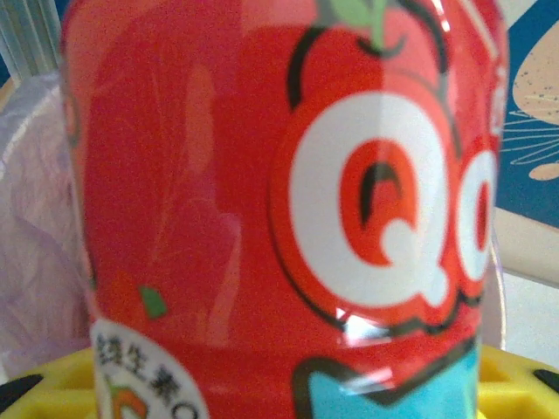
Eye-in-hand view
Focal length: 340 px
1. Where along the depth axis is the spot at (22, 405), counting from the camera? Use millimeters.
about 55 millimeters
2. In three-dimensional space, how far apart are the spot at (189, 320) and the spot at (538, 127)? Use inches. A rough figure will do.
about 17 inches
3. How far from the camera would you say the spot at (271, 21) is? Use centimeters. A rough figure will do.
about 5 centimeters
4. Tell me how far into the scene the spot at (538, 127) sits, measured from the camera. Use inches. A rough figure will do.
about 14 inches
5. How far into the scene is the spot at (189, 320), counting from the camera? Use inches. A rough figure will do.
about 2 inches
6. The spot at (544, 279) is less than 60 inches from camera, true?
yes
